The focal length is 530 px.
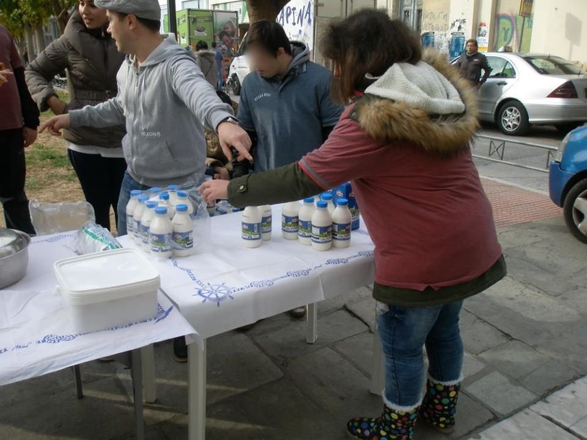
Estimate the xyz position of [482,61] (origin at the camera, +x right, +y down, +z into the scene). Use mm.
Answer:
(3963, -3334, 11172)

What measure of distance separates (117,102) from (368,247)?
1.65 metres

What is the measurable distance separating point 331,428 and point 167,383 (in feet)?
2.97

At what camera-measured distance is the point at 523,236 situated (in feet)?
16.7

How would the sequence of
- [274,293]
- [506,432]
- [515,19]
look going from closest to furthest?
[274,293]
[506,432]
[515,19]

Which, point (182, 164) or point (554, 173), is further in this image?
point (554, 173)

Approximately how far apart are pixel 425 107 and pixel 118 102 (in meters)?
1.87

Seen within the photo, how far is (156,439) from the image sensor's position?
240cm

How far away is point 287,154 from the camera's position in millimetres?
3346

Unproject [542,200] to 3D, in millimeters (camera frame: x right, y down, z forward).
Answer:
(2969, -230, 6336)

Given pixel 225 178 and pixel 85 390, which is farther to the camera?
pixel 225 178

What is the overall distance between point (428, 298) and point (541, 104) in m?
9.51

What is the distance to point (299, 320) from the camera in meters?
3.52

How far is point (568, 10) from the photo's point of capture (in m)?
15.6

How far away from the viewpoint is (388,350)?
2143 millimetres

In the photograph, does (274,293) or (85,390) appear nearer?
(274,293)

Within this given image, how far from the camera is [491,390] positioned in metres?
2.79

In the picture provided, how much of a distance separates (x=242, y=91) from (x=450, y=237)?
2032mm

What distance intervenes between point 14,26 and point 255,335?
32.7m

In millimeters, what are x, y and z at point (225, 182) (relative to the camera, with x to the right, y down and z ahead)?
(-266, -148, 2096)

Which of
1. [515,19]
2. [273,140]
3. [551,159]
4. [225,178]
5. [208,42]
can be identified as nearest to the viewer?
[273,140]

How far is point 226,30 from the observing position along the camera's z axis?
79.7 ft

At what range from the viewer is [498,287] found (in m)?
4.00
